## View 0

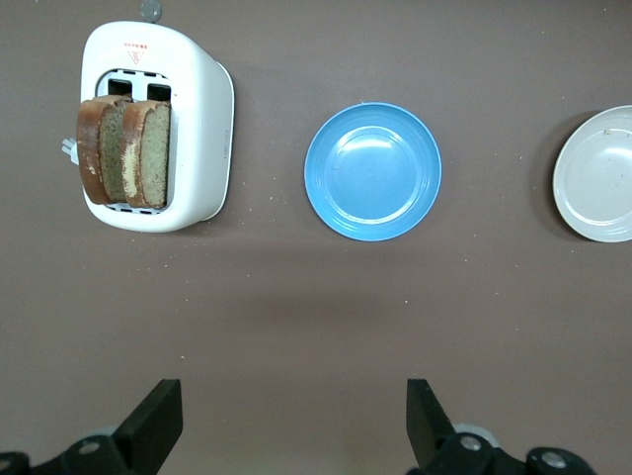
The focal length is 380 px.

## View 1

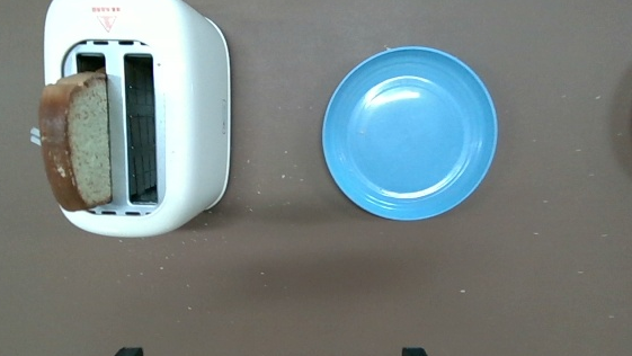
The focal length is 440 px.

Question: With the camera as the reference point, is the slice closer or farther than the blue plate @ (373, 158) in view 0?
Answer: closer

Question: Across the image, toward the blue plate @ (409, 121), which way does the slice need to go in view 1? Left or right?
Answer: right

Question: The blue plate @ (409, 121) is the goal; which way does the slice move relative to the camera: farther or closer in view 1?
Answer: farther

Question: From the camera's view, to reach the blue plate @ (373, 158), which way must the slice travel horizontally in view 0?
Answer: right

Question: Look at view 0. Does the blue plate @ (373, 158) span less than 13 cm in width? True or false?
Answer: false

